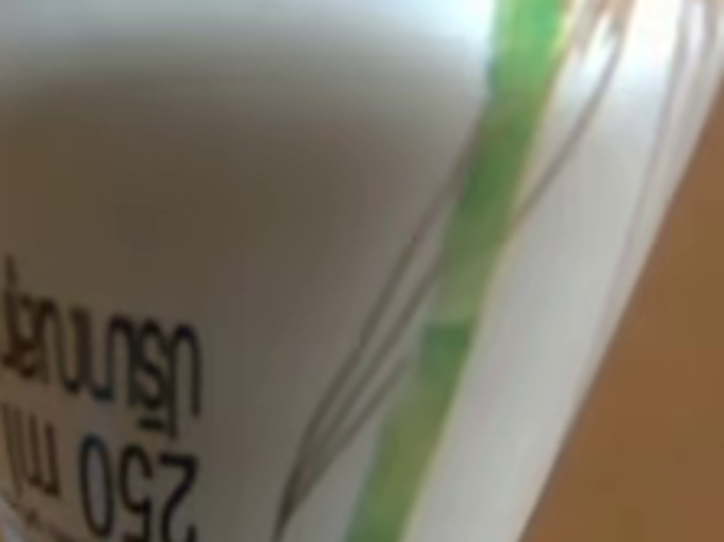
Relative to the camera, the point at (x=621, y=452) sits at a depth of 398 mm.
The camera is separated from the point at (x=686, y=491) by 416 mm.
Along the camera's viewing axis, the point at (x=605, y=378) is 380 mm out.
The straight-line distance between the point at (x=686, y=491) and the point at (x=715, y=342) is 66 mm.
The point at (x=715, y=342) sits 388 mm from the camera.
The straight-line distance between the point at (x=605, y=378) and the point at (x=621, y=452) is 35 mm.
